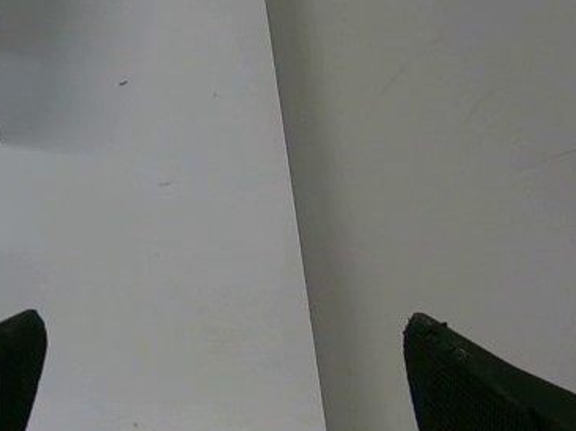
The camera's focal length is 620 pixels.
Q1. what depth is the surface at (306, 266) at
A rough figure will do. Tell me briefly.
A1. Roughly 53 centimeters.

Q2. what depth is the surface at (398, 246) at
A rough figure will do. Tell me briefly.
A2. Roughly 44 centimeters.

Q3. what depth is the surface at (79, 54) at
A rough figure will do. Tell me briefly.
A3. Roughly 46 centimeters.

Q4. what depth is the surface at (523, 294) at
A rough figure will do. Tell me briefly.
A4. Roughly 35 centimeters.

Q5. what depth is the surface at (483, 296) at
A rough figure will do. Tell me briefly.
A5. Roughly 38 centimeters.

